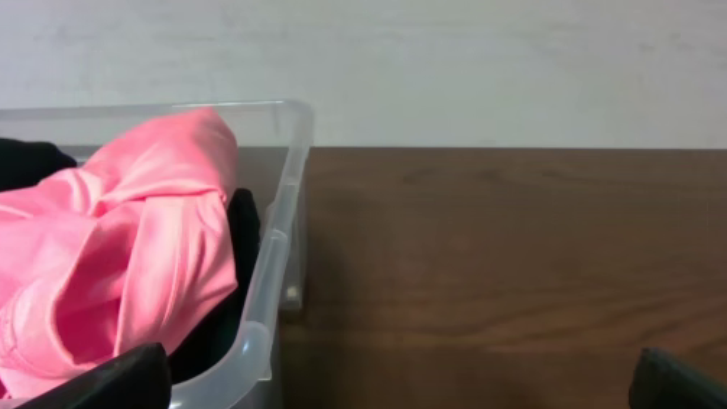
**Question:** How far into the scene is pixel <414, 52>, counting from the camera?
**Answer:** 0.557 m

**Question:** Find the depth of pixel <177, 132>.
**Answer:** 0.256 m

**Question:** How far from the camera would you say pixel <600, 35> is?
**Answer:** 0.532 m

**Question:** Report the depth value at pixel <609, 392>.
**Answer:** 0.279 m

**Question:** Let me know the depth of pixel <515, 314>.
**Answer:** 0.343 m

